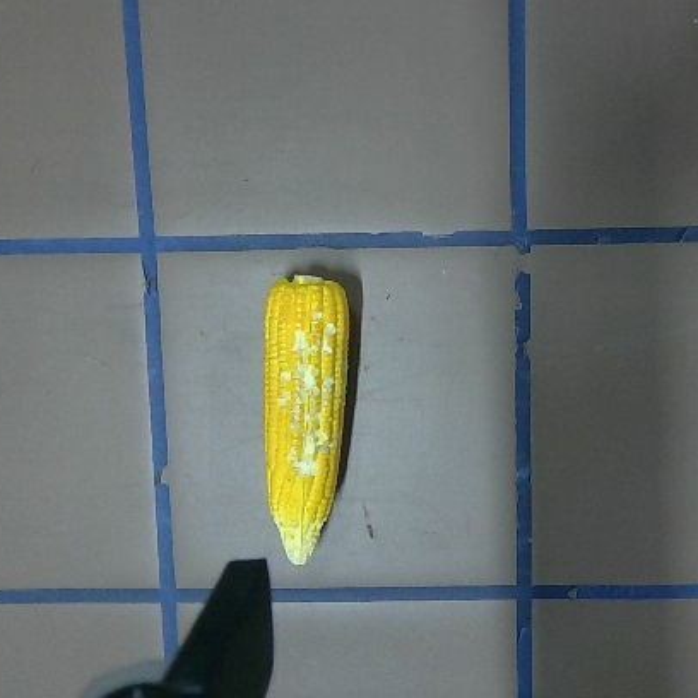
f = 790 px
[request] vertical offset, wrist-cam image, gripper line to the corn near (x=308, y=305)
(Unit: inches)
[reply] up 0.6
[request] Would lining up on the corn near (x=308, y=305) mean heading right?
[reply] Nope.
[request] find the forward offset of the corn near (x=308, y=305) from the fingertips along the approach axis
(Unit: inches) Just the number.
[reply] 12.4
